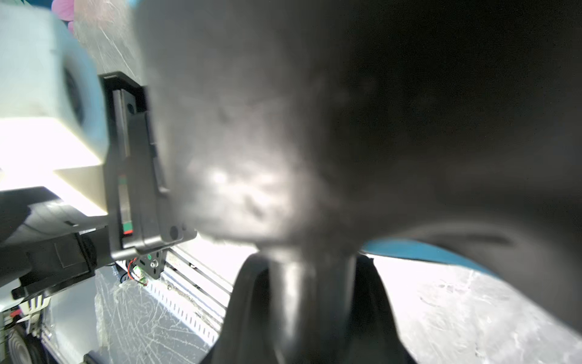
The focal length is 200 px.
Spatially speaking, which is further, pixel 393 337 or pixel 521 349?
pixel 521 349

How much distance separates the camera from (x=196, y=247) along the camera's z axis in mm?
357

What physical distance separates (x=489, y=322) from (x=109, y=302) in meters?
0.716

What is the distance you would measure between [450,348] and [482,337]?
0.035 meters

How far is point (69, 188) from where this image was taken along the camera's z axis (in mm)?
80

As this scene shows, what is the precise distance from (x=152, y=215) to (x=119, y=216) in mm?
17

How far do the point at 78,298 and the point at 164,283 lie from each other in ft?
1.181

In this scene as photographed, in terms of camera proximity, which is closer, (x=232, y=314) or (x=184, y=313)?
(x=232, y=314)

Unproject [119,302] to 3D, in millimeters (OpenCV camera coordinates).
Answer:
(-421, 270, 462)

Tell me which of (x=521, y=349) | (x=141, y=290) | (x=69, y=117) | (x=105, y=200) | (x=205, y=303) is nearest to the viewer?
(x=69, y=117)

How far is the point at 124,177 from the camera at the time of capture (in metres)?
0.106

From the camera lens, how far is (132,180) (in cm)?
10.6

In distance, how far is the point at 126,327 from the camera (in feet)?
1.517

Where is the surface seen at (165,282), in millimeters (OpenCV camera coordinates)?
(-272, 195, 394)

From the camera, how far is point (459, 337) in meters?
0.226

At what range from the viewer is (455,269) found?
22.0cm

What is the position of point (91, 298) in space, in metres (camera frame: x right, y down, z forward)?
(-0.532, 0.285, 0.507)

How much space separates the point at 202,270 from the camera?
0.359 m

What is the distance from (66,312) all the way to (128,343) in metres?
0.273

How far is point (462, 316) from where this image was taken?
0.222 metres

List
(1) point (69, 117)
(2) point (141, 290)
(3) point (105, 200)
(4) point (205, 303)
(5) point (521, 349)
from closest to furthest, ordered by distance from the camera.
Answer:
(1) point (69, 117) < (3) point (105, 200) < (5) point (521, 349) < (4) point (205, 303) < (2) point (141, 290)

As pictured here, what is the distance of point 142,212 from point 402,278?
0.849 ft

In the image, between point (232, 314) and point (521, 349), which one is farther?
point (521, 349)
